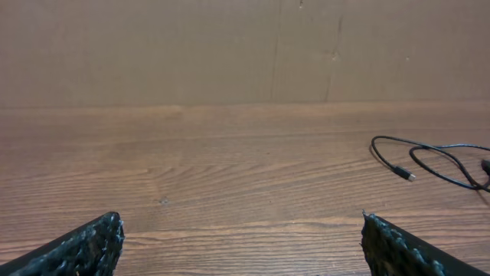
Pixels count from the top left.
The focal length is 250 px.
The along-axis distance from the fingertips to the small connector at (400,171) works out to 26.0 cm.
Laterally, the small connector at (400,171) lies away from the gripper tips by 24.7 cm right.
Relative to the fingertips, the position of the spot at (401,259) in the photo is lower.
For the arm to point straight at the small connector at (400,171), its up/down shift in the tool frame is 14.8 cm down.
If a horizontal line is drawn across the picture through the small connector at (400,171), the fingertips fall below it.
